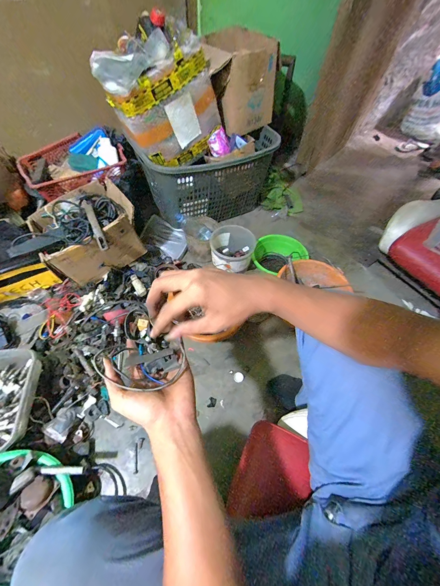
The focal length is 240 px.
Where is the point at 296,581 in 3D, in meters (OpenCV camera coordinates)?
(0.104, 0.393, 0.328)

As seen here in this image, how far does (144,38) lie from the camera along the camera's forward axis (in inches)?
28.22

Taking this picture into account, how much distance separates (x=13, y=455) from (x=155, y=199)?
908mm

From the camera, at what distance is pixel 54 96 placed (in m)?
0.867

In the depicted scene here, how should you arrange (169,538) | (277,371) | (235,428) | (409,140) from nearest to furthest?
(169,538), (235,428), (277,371), (409,140)

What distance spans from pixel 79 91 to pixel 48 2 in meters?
0.209

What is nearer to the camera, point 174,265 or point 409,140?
point 174,265

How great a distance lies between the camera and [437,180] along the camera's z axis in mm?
1437

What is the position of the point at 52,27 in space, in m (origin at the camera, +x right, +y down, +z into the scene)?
(-0.520, -0.822, 0.748)

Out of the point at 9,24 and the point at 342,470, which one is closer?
the point at 342,470

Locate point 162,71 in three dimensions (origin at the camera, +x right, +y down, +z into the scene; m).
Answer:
(-0.167, -0.639, 0.697)

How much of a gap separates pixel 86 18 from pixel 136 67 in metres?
0.309

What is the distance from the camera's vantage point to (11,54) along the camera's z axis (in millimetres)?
758

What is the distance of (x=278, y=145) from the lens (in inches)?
40.23

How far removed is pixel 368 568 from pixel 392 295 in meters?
0.918

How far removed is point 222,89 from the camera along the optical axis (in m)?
0.871

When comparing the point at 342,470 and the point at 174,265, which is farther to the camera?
the point at 174,265

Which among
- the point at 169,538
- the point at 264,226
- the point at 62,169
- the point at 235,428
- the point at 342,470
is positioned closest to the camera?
the point at 169,538

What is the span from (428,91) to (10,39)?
2455 millimetres

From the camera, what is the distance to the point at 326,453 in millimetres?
415

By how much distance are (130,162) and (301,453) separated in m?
1.057

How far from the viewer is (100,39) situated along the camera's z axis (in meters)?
0.781

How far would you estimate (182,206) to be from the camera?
0.979 m
